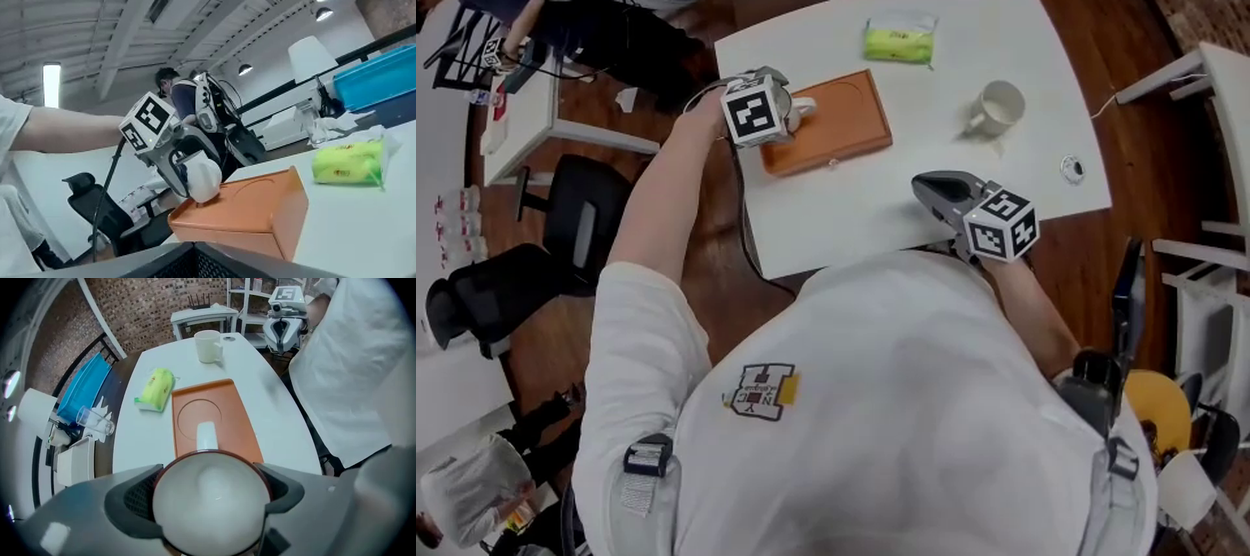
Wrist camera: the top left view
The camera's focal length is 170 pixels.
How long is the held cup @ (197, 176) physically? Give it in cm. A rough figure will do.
10
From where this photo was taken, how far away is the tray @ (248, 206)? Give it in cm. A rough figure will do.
26
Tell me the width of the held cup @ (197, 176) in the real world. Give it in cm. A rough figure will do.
6
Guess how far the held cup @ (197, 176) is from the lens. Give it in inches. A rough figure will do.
13
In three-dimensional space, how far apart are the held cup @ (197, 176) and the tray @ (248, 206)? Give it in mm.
109
